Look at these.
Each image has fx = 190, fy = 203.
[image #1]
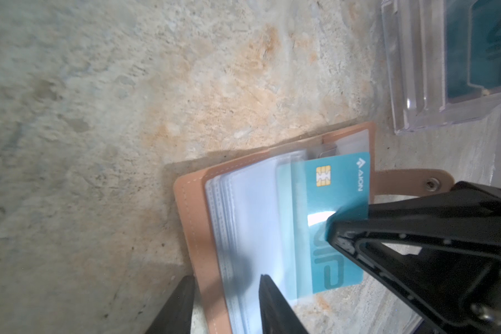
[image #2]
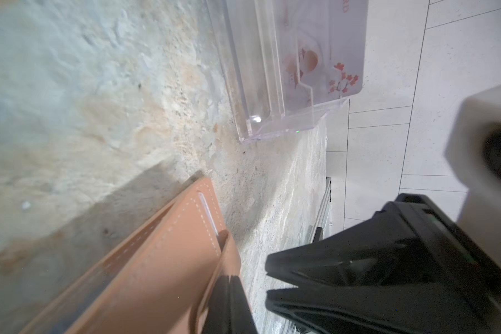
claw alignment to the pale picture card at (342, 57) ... Right: 7.7 cm; up: 9.8 cm.
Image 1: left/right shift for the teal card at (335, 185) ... Right: 6.3 cm.
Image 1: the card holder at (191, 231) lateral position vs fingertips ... Left: 1.7 cm.
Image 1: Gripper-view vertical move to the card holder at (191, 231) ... Up.
